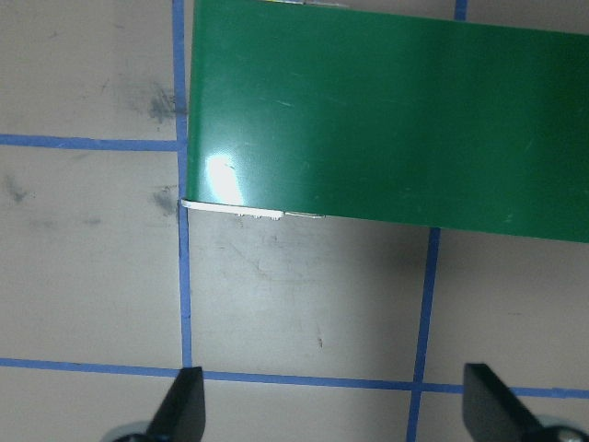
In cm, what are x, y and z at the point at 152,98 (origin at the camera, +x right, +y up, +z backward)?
(-13.4, 11.1, -38.9)

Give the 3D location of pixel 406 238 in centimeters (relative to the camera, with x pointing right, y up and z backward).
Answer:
(10.3, -1.8, -40.8)

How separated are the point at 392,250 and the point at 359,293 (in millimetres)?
54

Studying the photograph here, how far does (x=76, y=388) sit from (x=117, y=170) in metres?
0.24

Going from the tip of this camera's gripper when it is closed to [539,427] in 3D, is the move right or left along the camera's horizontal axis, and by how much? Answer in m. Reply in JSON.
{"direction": "right", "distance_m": 0.051}

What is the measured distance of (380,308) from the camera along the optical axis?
424 millimetres

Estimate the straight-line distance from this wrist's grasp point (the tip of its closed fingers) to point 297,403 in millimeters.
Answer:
321

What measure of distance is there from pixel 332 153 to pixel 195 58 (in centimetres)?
12.4

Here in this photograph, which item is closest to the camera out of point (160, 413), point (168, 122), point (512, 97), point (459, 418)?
point (160, 413)

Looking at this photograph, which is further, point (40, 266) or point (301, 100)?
point (40, 266)

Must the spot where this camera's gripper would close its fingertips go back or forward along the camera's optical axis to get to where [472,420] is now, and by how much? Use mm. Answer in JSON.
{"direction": "back", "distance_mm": 23}

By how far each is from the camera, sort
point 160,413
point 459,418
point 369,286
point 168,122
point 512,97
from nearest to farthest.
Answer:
point 160,413 → point 512,97 → point 168,122 → point 369,286 → point 459,418

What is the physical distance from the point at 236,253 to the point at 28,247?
0.21 m

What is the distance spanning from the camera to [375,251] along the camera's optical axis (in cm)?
41.2

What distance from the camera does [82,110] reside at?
39.4cm

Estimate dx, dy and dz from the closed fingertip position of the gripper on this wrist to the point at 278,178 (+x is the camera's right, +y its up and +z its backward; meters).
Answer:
(-0.027, 0.091, -0.169)

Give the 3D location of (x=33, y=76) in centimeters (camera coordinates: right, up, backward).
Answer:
(-24.3, 13.2, -38.9)

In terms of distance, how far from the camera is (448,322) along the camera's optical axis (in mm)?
425

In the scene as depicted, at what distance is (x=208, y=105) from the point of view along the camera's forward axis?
0.32m

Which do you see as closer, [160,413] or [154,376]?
[160,413]

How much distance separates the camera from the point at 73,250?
0.42m

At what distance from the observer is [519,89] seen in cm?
31.7

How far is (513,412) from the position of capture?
11.3cm

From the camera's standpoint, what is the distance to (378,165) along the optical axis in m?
0.33

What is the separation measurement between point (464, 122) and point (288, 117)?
0.13 metres

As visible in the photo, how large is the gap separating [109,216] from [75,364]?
0.555 feet
